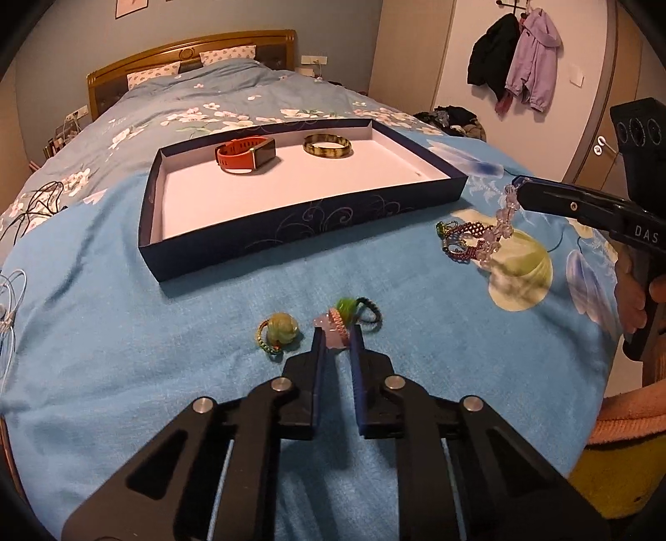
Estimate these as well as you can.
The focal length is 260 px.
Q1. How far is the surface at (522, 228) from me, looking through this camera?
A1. 9.4 inches

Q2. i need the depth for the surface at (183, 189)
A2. 8.5 inches

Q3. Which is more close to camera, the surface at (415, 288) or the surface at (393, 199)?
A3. The surface at (415, 288)

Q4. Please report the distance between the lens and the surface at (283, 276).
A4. 6.3 inches

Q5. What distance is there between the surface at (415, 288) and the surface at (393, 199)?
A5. 3.1 inches

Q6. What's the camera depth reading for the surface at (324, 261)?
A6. 6.8 inches

